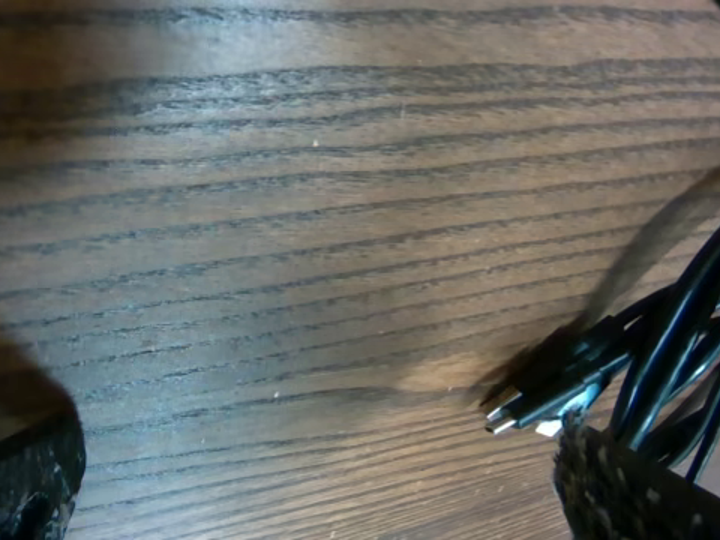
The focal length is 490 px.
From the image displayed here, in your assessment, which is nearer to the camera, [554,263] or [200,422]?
[200,422]

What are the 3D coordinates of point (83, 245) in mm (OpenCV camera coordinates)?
(-47, -4, 79)

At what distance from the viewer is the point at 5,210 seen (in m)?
0.07

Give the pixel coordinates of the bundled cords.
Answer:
(701, 330)

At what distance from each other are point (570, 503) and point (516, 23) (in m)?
0.09

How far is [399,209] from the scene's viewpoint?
107 mm

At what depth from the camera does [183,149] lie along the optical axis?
8.0cm

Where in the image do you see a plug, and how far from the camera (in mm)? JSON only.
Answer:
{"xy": [522, 413], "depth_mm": 142}

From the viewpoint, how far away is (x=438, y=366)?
137mm

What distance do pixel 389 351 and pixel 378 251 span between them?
3.0 centimetres

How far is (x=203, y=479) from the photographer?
0.377 feet

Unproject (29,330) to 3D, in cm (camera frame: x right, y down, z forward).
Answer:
(-5.8, 1.1, 8.1)

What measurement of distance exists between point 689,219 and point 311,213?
0.13 metres

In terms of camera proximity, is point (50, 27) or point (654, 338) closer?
point (50, 27)

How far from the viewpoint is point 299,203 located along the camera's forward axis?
0.311 ft

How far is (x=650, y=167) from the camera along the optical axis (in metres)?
0.14

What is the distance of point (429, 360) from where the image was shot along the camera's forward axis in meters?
0.13

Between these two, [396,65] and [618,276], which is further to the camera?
[618,276]

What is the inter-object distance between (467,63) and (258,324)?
0.224 feet
